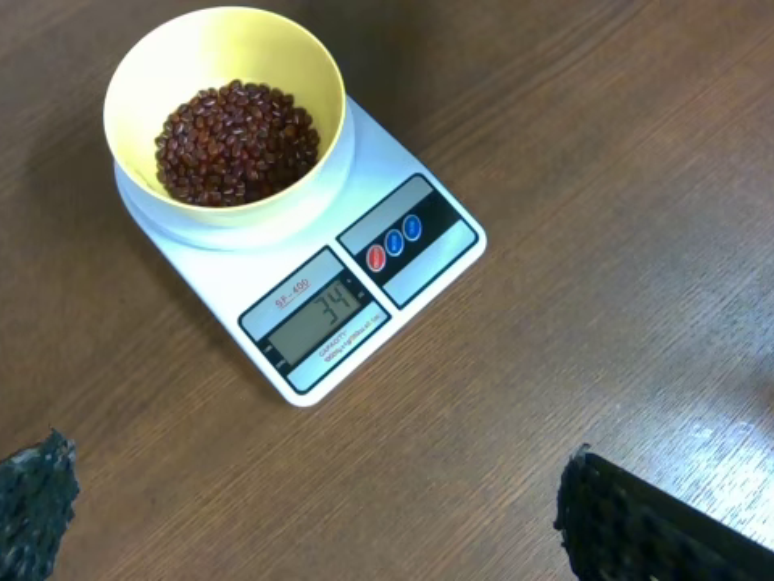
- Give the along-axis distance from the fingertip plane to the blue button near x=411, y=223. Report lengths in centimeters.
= 22.5
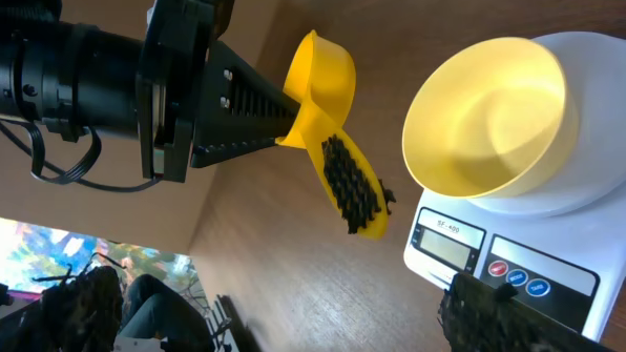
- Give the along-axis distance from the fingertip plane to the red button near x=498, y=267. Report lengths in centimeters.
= 13.0
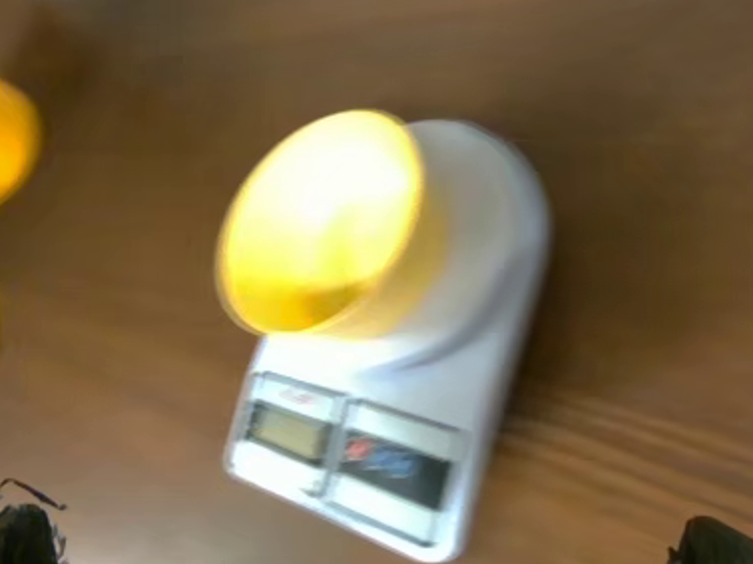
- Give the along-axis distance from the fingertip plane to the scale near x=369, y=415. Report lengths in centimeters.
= 20.6
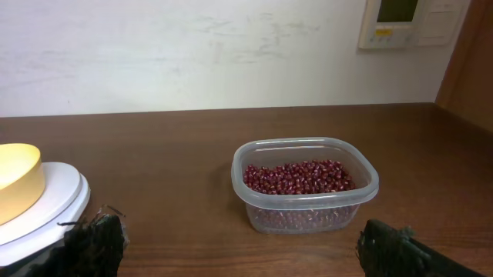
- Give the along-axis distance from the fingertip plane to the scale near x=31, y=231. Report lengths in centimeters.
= 12.8
